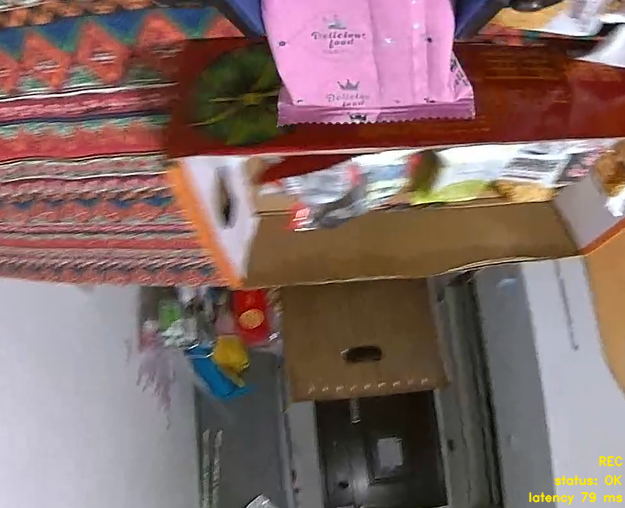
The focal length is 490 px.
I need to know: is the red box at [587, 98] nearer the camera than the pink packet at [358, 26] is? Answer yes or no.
no

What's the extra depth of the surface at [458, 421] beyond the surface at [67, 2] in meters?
3.803 m farther.

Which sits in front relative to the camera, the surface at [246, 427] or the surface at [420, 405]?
The surface at [246, 427] is nearer the lens.

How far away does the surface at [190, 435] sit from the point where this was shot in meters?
It's roughly 2.653 m from the lens.

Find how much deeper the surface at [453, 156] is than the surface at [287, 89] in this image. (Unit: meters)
Roughly 0.125 m farther from the camera.

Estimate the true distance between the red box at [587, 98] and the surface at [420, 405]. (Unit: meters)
roughly 4.770 m

